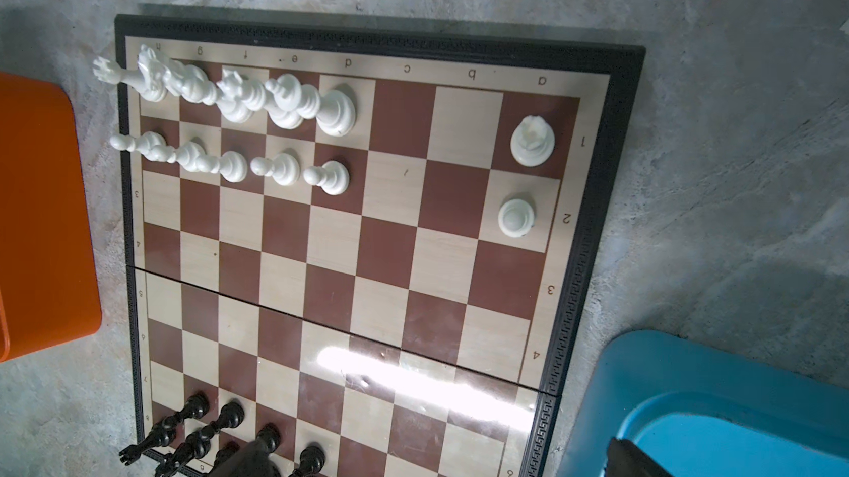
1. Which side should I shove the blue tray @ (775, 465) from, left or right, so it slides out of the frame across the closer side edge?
left
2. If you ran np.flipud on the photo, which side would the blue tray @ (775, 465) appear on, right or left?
right
